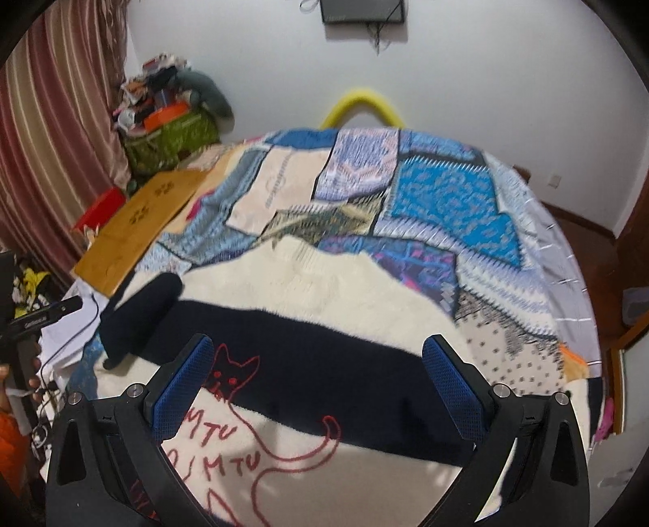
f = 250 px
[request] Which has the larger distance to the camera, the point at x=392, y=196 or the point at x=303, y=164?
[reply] Out of the point at x=392, y=196 and the point at x=303, y=164, the one further from the camera is the point at x=303, y=164.
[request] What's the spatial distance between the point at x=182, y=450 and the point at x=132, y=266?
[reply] The point at x=182, y=450 and the point at x=132, y=266 sit about 52.9 centimeters from each other.
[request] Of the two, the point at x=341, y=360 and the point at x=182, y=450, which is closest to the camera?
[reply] When the point at x=341, y=360 and the point at x=182, y=450 are compared by distance to the camera, the closer is the point at x=182, y=450.
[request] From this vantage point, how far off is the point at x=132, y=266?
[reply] The range from the camera to the point at x=132, y=266 is 50.3 centimeters.
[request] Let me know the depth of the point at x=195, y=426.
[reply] The estimated depth of the point at x=195, y=426 from the camera is 16.3 centimeters.
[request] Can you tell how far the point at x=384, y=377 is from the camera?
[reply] Measured from the camera, the point at x=384, y=377 is 19.9 centimeters away.
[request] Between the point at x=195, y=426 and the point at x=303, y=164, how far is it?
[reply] Between the point at x=303, y=164 and the point at x=195, y=426, the distance is 57.4 centimeters.
